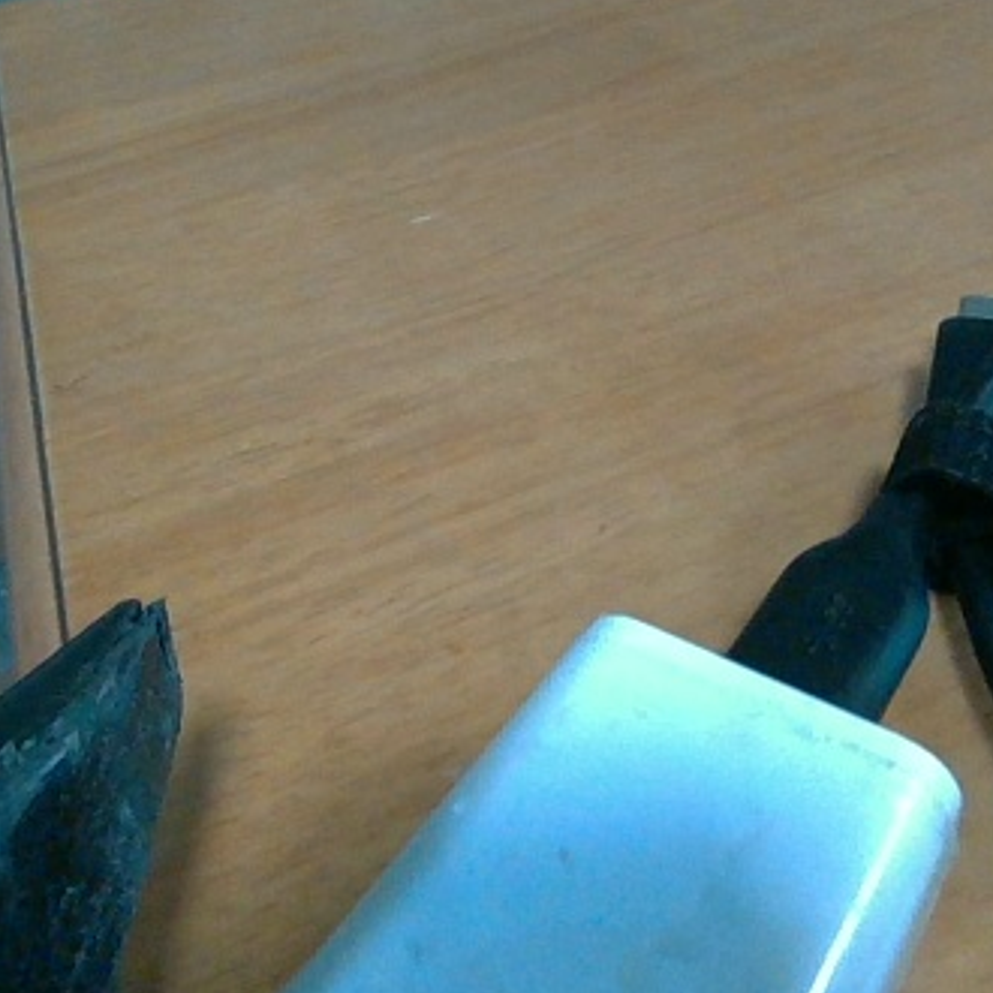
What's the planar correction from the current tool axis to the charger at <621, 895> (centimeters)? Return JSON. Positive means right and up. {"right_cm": -0.2, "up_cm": -0.8}
